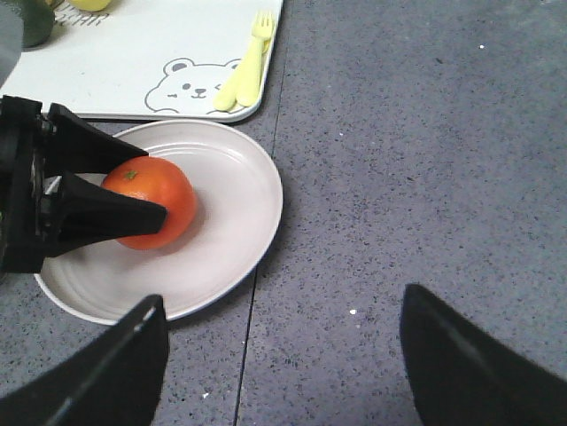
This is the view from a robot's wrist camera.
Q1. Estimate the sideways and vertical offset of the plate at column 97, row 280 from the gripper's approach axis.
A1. Shift 14.5 centimeters left and 10.3 centimeters down.

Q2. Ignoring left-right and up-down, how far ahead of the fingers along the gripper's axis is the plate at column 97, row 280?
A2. 19.7 centimeters or so.

